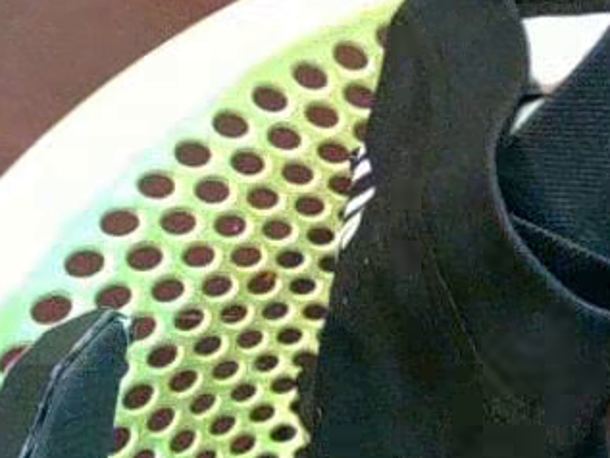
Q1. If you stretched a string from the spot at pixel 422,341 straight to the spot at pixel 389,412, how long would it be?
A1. 20 mm

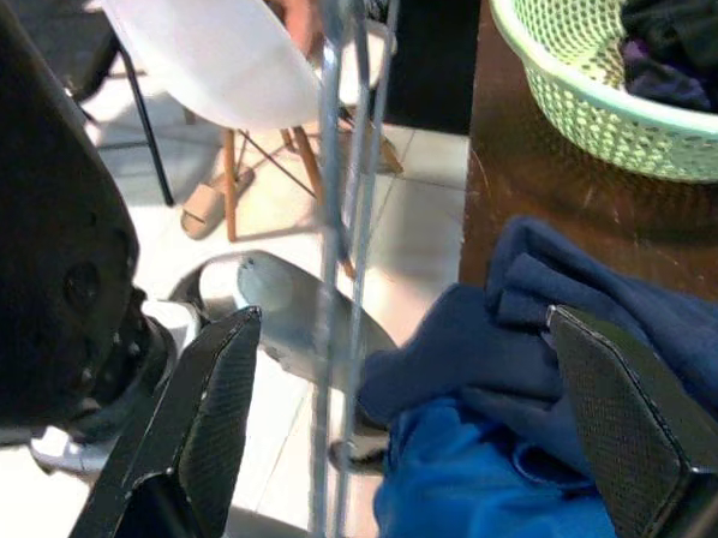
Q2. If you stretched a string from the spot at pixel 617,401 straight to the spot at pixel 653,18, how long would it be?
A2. 391 mm

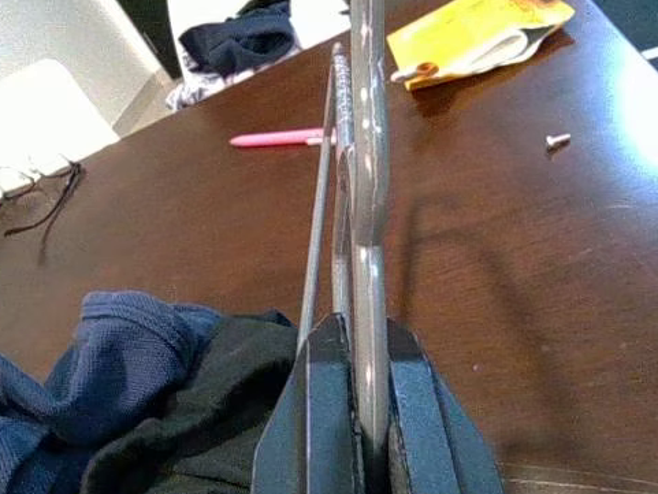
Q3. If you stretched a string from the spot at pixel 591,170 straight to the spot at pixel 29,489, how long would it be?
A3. 297 mm

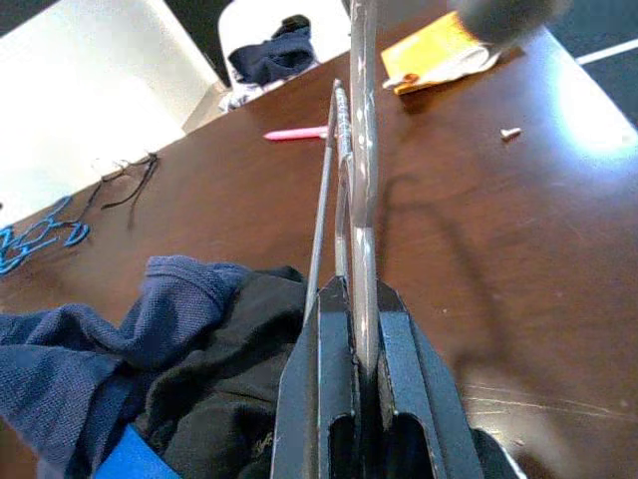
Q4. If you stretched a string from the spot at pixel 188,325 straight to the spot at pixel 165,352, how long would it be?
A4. 16 mm

